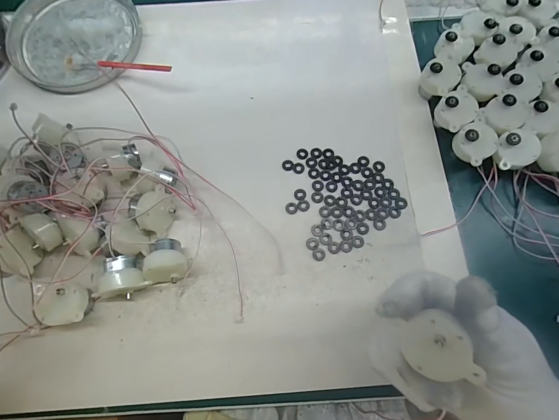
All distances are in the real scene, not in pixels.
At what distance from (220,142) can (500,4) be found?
298 millimetres

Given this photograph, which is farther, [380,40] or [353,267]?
[380,40]

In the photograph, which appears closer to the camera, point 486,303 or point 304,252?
point 486,303

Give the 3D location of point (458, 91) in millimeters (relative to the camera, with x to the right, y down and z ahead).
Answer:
(159, -105, 269)

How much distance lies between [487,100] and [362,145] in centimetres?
11.2

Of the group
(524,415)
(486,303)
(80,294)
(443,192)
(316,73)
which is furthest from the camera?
(316,73)

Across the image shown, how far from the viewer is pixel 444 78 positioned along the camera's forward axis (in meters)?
0.272

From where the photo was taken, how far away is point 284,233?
26.3 centimetres

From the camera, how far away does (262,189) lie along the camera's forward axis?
273 millimetres

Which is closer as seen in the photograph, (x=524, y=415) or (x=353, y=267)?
(x=524, y=415)

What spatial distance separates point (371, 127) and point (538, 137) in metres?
0.132

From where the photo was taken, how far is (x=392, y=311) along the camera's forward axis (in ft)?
0.520

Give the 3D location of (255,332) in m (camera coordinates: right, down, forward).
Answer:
(-0.019, 0.097, 0.241)

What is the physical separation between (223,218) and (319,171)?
9.6 centimetres

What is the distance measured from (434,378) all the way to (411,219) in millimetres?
140

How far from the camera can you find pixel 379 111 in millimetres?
294

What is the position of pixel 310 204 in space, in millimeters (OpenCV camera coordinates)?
(28, -5, 269)

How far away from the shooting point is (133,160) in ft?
0.860

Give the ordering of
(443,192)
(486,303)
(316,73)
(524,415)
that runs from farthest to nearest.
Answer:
1. (316,73)
2. (443,192)
3. (524,415)
4. (486,303)

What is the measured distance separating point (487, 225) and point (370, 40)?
212 mm

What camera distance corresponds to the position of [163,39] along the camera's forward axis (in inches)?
12.58

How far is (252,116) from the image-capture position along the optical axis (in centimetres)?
29.3

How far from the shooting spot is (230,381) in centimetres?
23.1
